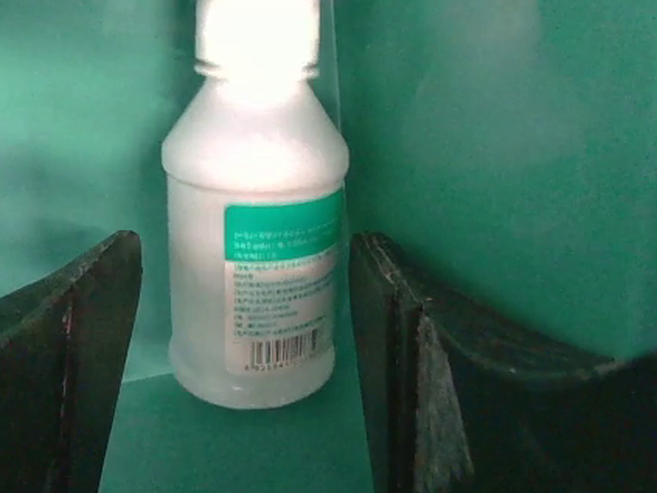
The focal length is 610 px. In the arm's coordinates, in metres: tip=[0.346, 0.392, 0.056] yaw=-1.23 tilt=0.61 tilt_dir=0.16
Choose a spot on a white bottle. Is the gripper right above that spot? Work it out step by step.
White bottle: at (253, 153)
Where the gripper would land: (244, 242)
Gap right in the image ≈ 0.001 m
Gap up in the image ≈ 0.026 m
Image right, in the arm's axes = (cos(yaw), sin(yaw)) = (cos(-1.23), sin(-1.23)) = (0.334, -0.942)
Image up, in the arm's axes = (-sin(yaw), cos(yaw)) = (0.942, 0.334)
Move = gap right · image right + gap up · image up = 0.001 · (0.334, -0.942) + 0.026 · (0.942, 0.334) = (0.025, 0.008) m
New position = tip + move = (0.346, 0.392) + (0.025, 0.008) = (0.371, 0.400) m
Length of the move = √(0.025² + 0.008²) = 0.026 m
Lined up (within 0.02 m)? 0.026 ≥ 0.02, so no
